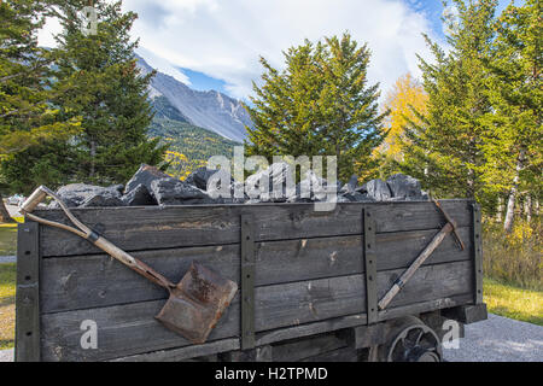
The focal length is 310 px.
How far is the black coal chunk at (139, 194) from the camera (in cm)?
193.2
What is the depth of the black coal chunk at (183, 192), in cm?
190.2
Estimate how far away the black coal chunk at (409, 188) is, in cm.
266.6
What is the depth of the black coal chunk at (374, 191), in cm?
271.9
